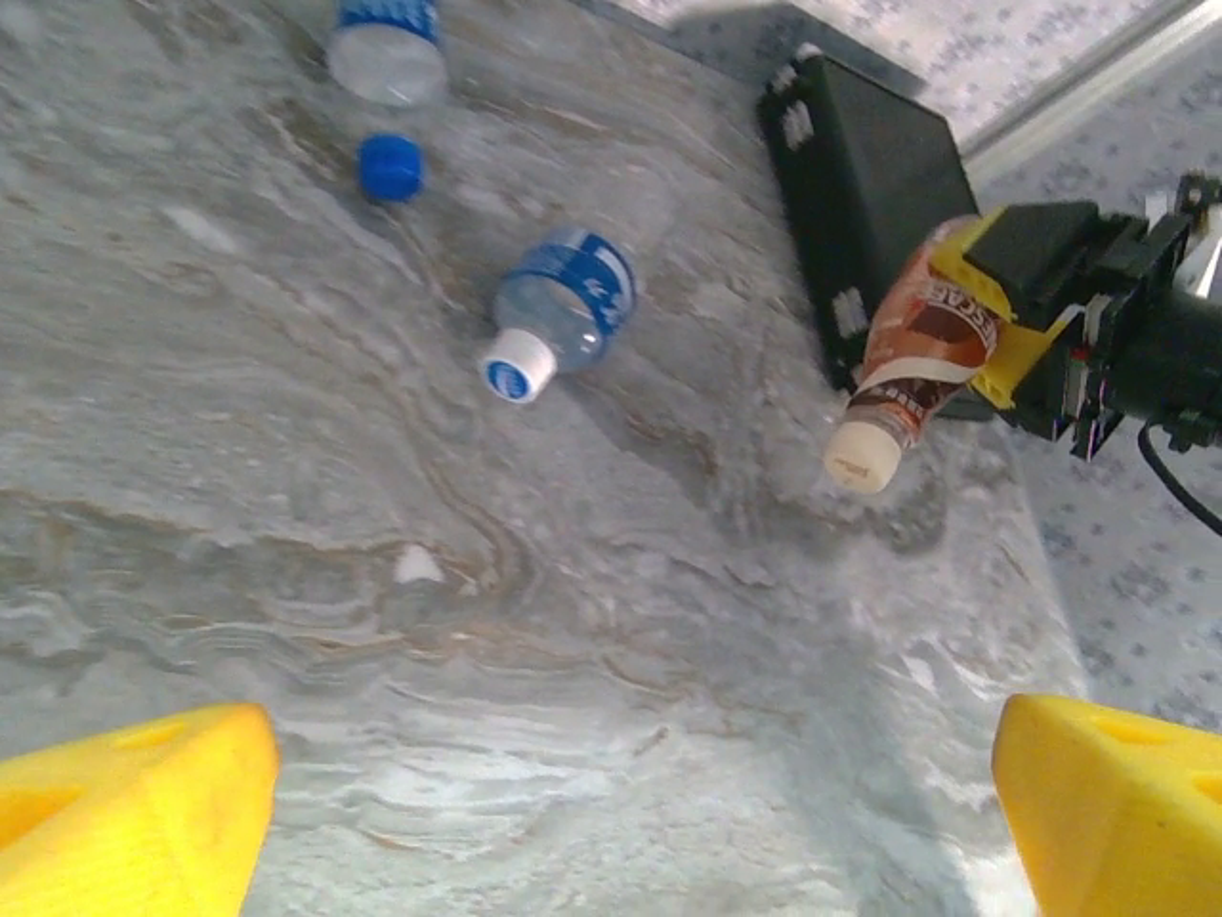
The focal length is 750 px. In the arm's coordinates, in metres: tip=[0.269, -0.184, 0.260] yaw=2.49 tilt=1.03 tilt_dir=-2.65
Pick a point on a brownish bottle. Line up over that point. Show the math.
Brownish bottle: at (913, 344)
Spot straight below the gripper: (256, 792)
Error right in the picture ≈ 0.220 m
Error up in the picture ≈ 0.194 m
Picture right, in the arm's axes = (cos(yaw), sin(yaw)) = (cos(2.49), sin(2.49)) = (-0.795, 0.606)
Picture up, in the arm's axes = (-sin(yaw), cos(yaw)) = (-0.606, -0.795)
Move = error right * picture right + error up * picture up = 0.220 * (-0.795, 0.606) + 0.194 * (-0.606, -0.795) = (-0.292, -0.021) m
Goal = tip + move = (0.269, -0.184) + (-0.292, -0.021) = (-0.023, -0.205) m
Length of the move = sqrt((-0.292)^2 + (-0.021)^2) = 0.293 m
Already lined up (within 0.02 m)? 0.293 >= 0.02, so no
